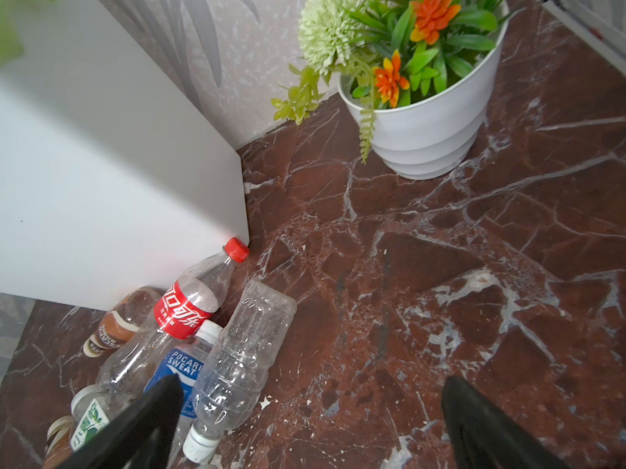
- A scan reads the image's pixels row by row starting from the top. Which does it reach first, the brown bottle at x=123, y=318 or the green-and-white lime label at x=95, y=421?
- The brown bottle
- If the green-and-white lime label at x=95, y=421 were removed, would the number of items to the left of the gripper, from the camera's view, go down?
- Yes
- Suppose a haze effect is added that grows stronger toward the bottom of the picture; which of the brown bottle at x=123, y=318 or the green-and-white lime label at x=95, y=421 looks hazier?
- The green-and-white lime label
